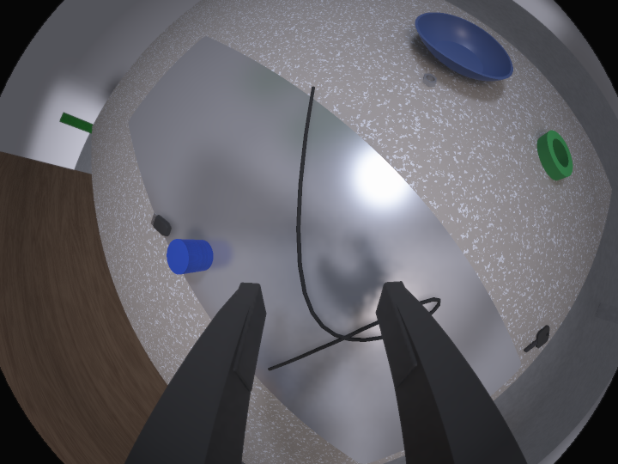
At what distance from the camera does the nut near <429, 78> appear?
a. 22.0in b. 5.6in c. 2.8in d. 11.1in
b
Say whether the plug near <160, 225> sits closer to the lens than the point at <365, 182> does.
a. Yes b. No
b
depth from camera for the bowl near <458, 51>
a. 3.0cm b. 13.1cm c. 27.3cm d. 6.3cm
b
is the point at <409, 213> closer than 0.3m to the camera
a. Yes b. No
a
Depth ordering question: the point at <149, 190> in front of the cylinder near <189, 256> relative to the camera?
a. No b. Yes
a
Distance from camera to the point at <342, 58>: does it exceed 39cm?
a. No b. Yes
a
